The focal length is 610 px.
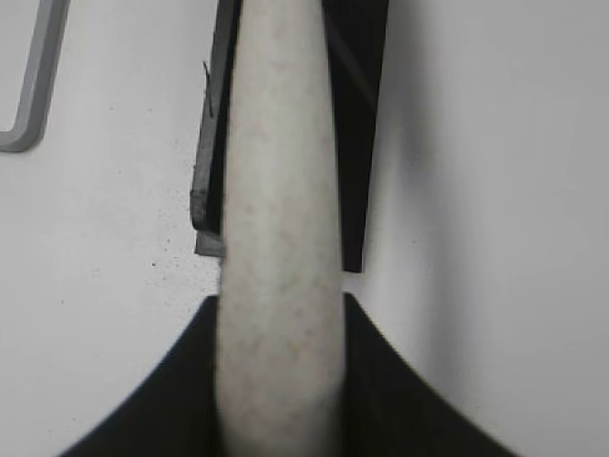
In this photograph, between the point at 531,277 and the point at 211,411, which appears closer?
the point at 211,411

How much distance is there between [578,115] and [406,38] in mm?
86

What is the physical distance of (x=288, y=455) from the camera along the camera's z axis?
82 millimetres

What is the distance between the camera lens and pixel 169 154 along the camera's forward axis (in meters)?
0.297

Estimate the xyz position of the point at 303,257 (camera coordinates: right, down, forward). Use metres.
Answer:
(0.000, 0.004, 0.085)

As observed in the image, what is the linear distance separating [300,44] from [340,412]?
2.18 inches

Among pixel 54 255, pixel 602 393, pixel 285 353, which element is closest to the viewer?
pixel 285 353

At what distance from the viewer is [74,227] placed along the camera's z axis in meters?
0.296

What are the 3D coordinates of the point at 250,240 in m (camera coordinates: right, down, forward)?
(-0.008, 0.002, 0.086)

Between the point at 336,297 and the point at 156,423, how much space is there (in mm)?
30

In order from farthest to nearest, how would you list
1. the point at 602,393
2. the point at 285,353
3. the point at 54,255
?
the point at 54,255 > the point at 602,393 > the point at 285,353

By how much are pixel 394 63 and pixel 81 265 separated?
0.179m

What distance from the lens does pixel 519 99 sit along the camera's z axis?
285mm

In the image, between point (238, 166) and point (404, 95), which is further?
point (404, 95)

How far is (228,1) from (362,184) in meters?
0.129

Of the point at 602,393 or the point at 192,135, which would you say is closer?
the point at 602,393

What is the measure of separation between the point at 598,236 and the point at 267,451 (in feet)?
0.772

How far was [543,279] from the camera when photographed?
27.4 centimetres

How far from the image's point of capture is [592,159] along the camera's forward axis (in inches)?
10.96

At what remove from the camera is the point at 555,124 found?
282mm

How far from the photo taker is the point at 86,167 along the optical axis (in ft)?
0.982

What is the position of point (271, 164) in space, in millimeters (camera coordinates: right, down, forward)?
(-5, -9, 88)

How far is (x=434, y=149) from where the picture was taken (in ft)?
0.937
